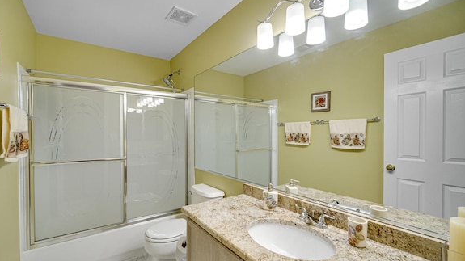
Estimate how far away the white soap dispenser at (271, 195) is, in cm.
125.2
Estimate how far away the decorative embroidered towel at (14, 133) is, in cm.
118.8
